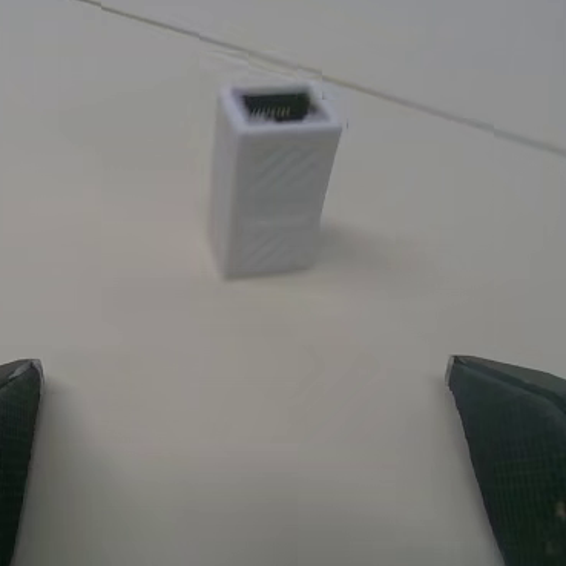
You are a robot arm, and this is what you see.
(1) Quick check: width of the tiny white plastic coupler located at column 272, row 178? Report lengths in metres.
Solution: about 0.02 m
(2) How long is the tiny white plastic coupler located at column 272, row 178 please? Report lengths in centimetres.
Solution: about 3 cm
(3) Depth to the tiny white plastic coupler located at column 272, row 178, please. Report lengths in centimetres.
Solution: about 10 cm
